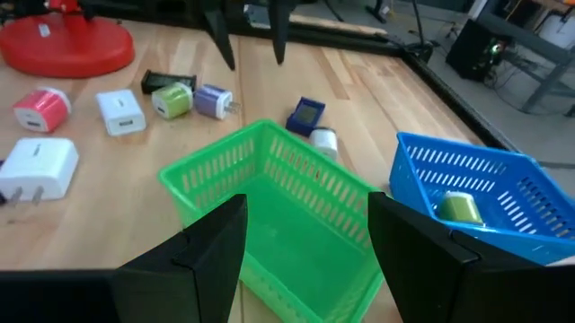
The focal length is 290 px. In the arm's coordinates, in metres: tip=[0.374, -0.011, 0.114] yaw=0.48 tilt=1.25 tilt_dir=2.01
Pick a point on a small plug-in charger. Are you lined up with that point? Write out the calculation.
Small plug-in charger: pixel (40, 162)
Where the gripper would land, going straight down: (286, 298)
Error right in the picture ≈ -0.187 m
Error up in the picture ≈ 0.095 m
Picture right, in the arm's axes = (cos(yaw), sin(yaw)) = (cos(0.48), sin(0.48)) = (0.887, 0.462)
Picture up, in the arm's axes = (-sin(yaw), cos(yaw)) = (-0.462, 0.887)
Move = error right × picture right + error up × picture up = -0.187 × (0.887, 0.462) + 0.095 × (-0.462, 0.887) = (-0.210, -0.002) m
New position = tip + move = (0.374, -0.011) + (-0.210, -0.002) = (0.164, -0.013) m
Distance to move = √((-0.210)² + (-0.002)²) = 0.210 m
Lined up (within 0.02 m)? 0.210 ≥ 0.02, so no
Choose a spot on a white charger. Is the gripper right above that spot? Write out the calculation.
White charger: pixel (120, 110)
Where the gripper would land, going straight down: (286, 298)
Error right in the picture ≈ -0.165 m
Error up in the picture ≈ 0.181 m
Picture right, in the arm's axes = (cos(yaw), sin(yaw)) = (cos(0.48), sin(0.48)) = (0.887, 0.462)
Picture up, in the arm's axes = (-sin(yaw), cos(yaw)) = (-0.462, 0.887)
Move = error right × picture right + error up × picture up = -0.165 × (0.887, 0.462) + 0.181 × (-0.462, 0.887) = (-0.230, 0.084) m
New position = tip + move = (0.374, -0.011) + (-0.230, 0.084) = (0.144, 0.073) m
Distance to move = √((-0.230)² + 0.084²) = 0.245 m
Lined up (within 0.02 m)? 0.245 ≥ 0.02, so no
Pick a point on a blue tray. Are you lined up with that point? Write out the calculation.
Blue tray: pixel (526, 206)
Where the gripper would land, going straight down: (286, 298)
Error right in the picture ≈ 0.250 m
Error up in the picture ≈ 0.125 m
Picture right, in the arm's axes = (cos(yaw), sin(yaw)) = (cos(0.48), sin(0.48)) = (0.887, 0.462)
Picture up, in the arm's axes = (-sin(yaw), cos(yaw)) = (-0.462, 0.887)
Move = error right × picture right + error up × picture up = 0.250 × (0.887, 0.462) + 0.125 × (-0.462, 0.887) = (0.164, 0.226) m
New position = tip + move = (0.374, -0.011) + (0.164, 0.226) = (0.538, 0.215) m
Distance to move = √(0.164² + 0.226²) = 0.279 m
Lined up (within 0.02 m)? 0.279 ≥ 0.02, so no
